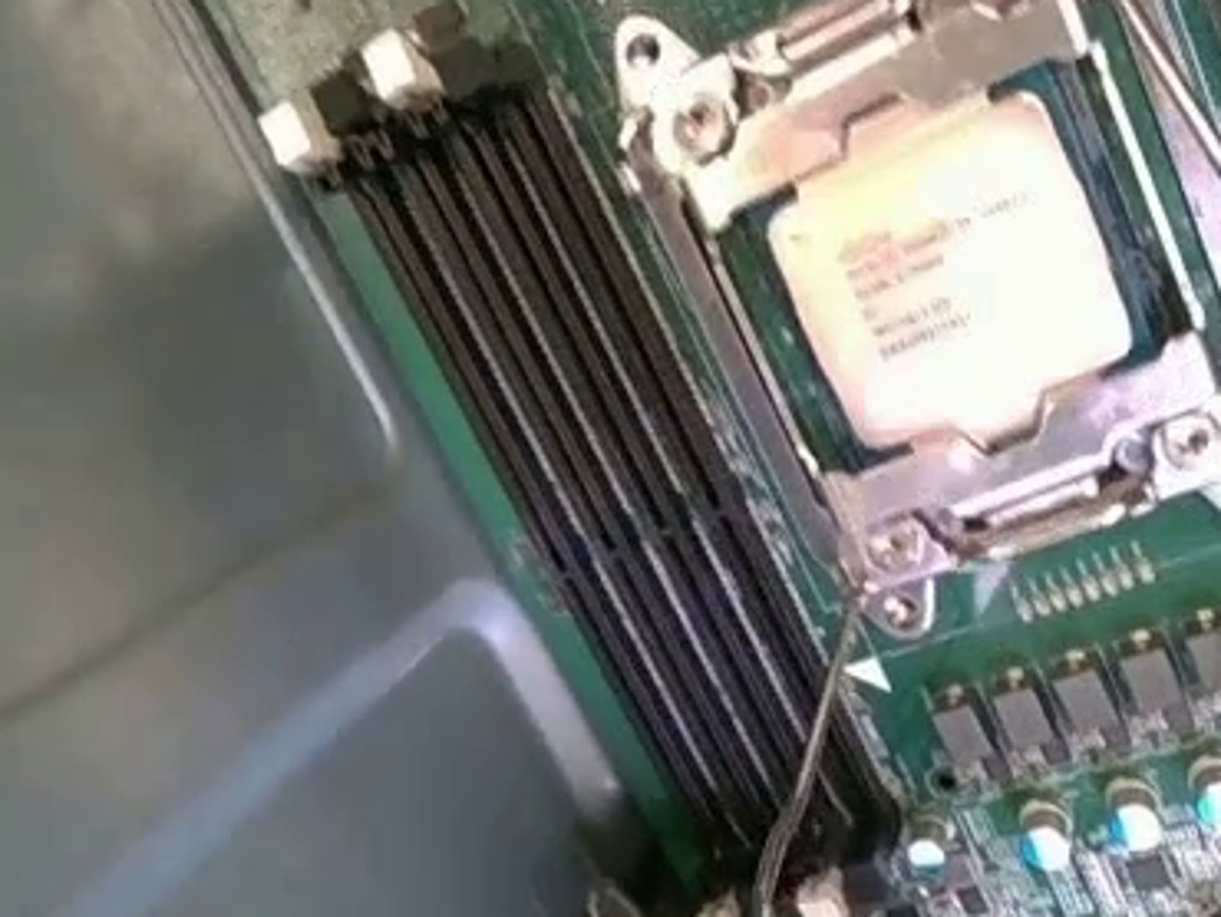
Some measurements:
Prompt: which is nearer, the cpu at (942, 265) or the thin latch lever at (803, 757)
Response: cpu

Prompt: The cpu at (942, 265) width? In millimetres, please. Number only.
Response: 43

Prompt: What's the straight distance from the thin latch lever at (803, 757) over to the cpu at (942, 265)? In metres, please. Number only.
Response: 0.088

